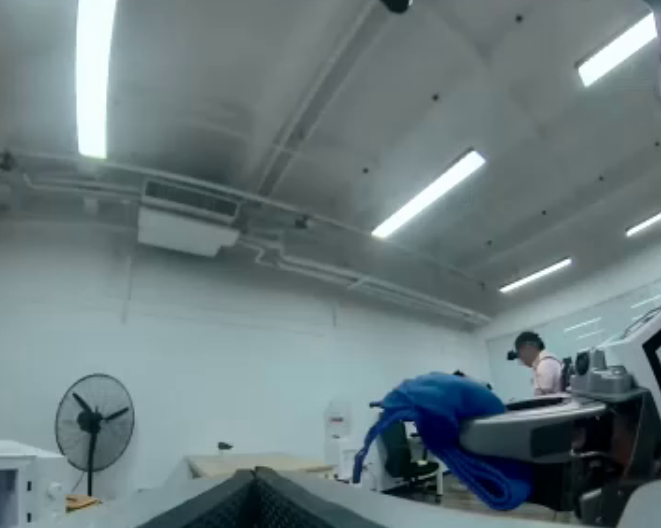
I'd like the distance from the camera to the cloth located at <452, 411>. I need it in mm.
176 mm.
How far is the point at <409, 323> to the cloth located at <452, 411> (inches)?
194.1 in.
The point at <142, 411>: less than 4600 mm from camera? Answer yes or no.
Yes.
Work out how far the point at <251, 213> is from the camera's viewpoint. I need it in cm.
308.5 cm.
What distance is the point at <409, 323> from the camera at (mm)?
4857 mm.
